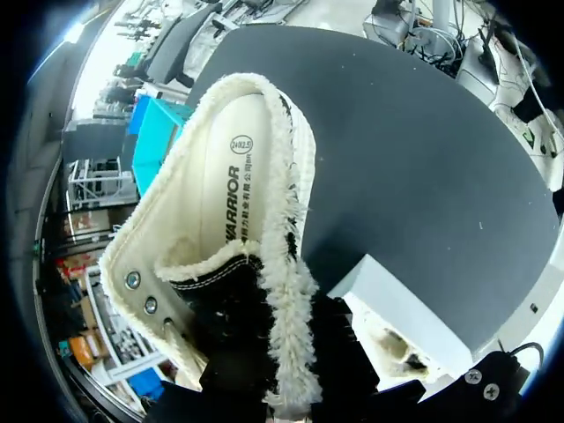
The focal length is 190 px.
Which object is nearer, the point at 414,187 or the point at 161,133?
the point at 414,187

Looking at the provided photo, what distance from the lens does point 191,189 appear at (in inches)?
3.97

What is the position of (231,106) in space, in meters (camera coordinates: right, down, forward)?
(-0.035, -0.070, 0.100)

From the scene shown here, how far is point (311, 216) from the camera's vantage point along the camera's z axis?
13.53 inches

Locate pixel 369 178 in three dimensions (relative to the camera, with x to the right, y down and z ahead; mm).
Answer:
(136, -62, 281)

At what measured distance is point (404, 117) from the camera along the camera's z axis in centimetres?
23.2

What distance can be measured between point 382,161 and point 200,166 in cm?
27.0

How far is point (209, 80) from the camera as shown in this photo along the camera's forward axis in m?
0.477

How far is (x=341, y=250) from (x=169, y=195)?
292 millimetres

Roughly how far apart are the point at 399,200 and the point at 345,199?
0.305 feet

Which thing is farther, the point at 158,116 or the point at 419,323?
the point at 158,116

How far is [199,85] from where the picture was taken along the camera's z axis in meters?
0.507

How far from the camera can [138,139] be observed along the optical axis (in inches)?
19.65

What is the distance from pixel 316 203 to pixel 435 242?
0.225 meters

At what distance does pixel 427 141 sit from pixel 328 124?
7.11 inches

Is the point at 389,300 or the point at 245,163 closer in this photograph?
the point at 245,163

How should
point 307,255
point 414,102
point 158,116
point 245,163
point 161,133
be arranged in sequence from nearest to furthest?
1. point 245,163
2. point 414,102
3. point 307,255
4. point 158,116
5. point 161,133

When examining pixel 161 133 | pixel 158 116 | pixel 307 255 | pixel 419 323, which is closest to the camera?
pixel 419 323

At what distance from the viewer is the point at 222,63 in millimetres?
441

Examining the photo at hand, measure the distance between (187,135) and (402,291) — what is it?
0.322 m

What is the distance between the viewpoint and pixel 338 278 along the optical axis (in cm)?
32.6

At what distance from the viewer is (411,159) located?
238 mm

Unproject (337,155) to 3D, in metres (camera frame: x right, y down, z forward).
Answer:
(0.089, -0.106, 0.305)
